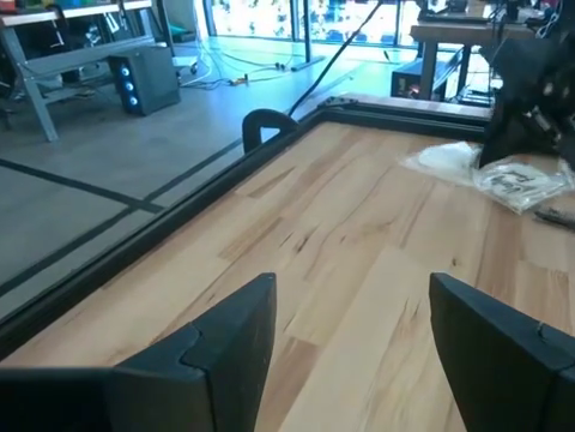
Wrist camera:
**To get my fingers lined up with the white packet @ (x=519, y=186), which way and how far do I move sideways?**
23.0 cm right

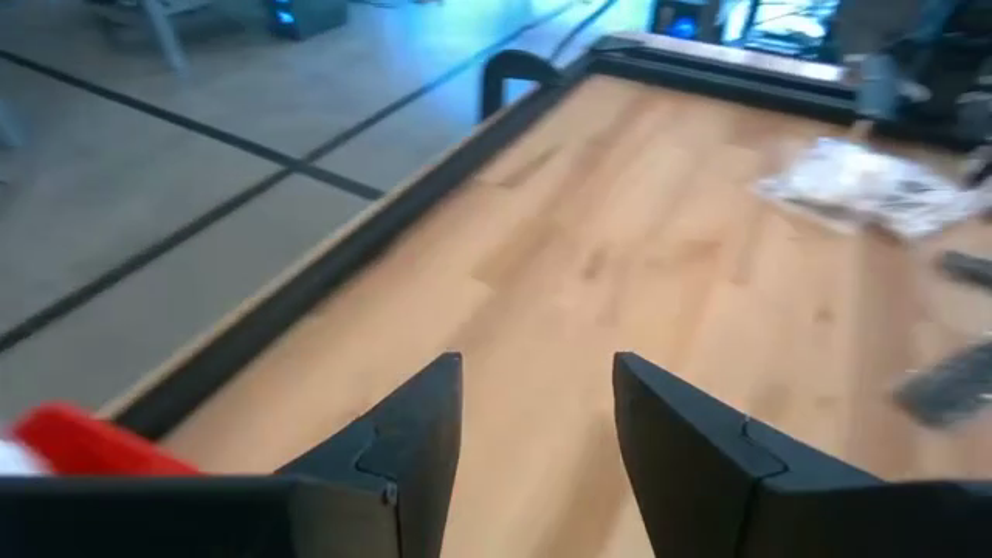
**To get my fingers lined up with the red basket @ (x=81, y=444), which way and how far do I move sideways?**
19.0 cm left

